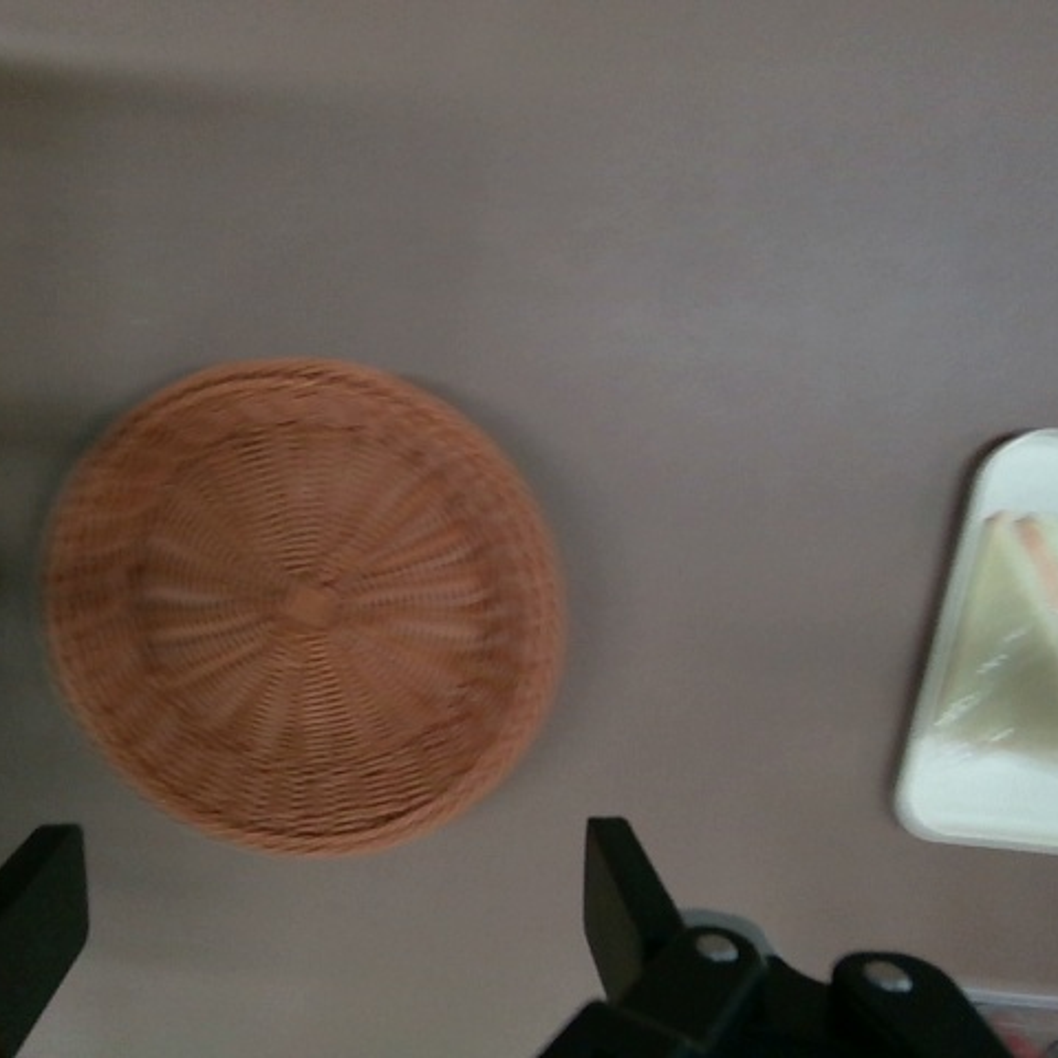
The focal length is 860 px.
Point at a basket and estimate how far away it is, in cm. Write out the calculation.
Location: (307, 616)
Edge pixels: (45, 607), (560, 607)
Size in pixels = 560 - 45 = 515 px
Real size ~ 28.7 cm
Distance = focal length * real size / size in pixels = 860 * 28.7 / 515 = 47.9 cm
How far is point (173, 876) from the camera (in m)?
0.583
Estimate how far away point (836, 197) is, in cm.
47.0
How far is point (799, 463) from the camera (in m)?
0.505
